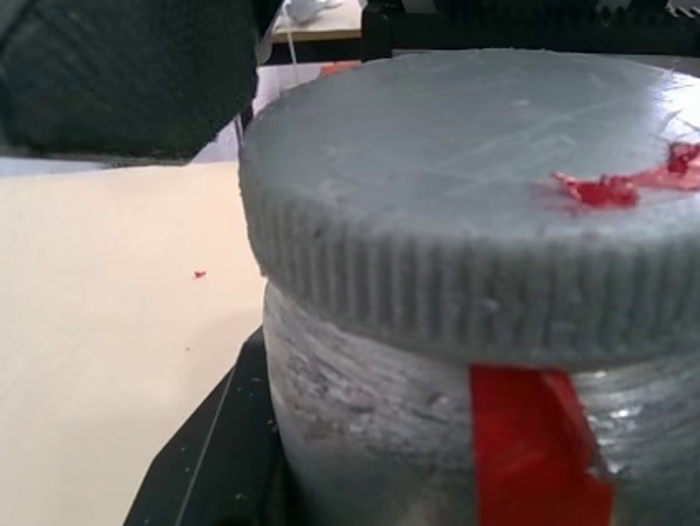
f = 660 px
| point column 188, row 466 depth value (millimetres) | 64 |
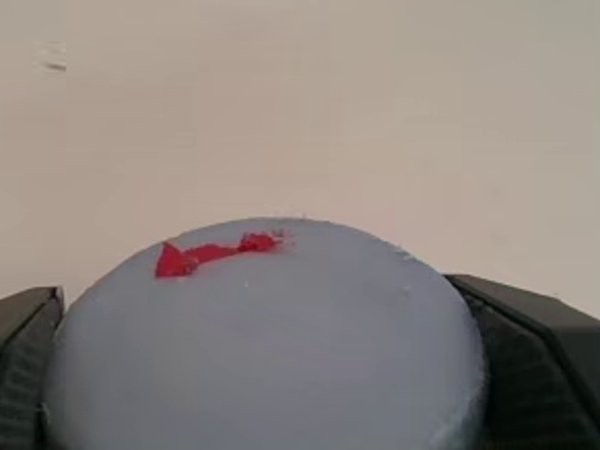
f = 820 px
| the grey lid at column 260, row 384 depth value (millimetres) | 79 |
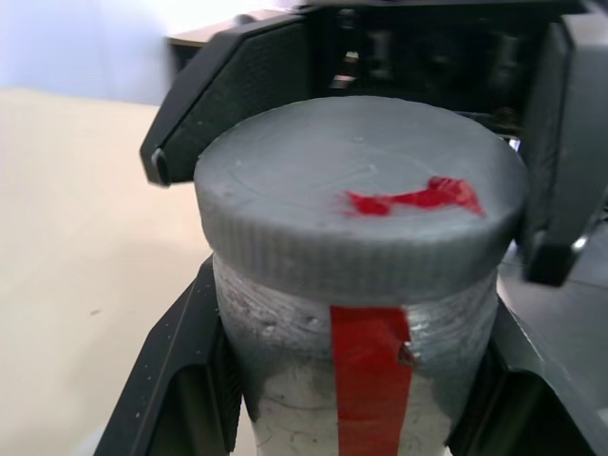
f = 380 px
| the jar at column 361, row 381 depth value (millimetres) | 56 |
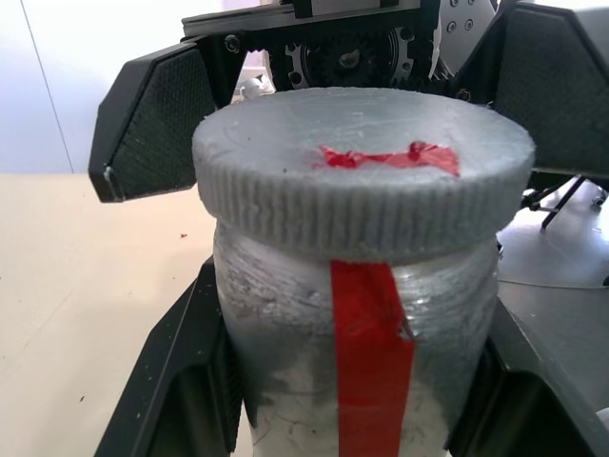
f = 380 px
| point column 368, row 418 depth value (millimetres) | 59 |
